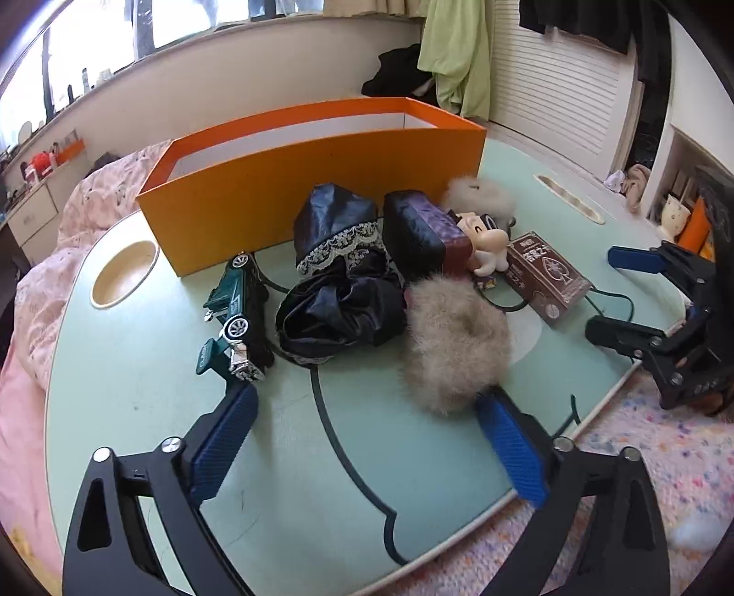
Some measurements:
Query: Need to know the nearer one: point (331, 383) or point (317, 495).
Result: point (317, 495)
Query: Check whether point (310, 521) lies at a greater depth than point (258, 110).
Result: nope
Query: Estimate how far point (258, 110) lies from point (440, 153) in the physical scene.
Result: roughly 126.0 cm
Query: I need to know which of point (440, 153) and point (238, 448) is farther from the camera.
Result: point (440, 153)
Query: Camera-to-point (474, 175) range?
Result: roughly 19.5 cm
